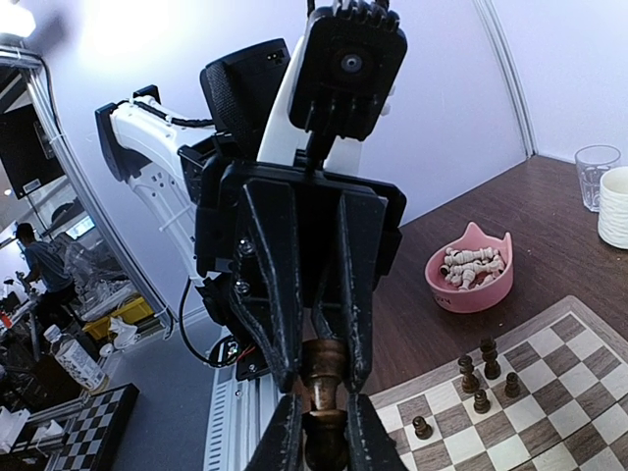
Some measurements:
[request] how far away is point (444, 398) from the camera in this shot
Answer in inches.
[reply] 11.2
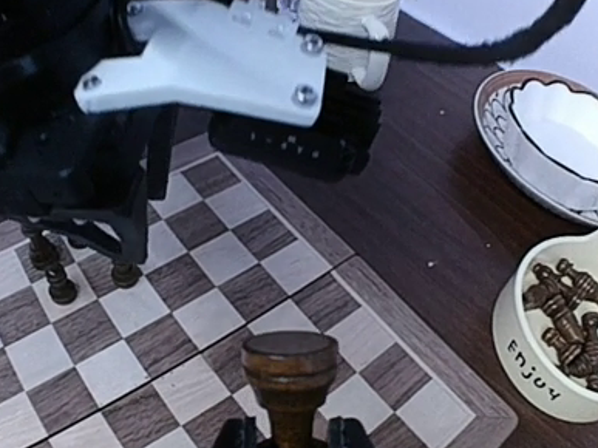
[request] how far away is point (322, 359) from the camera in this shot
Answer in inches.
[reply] 3.4
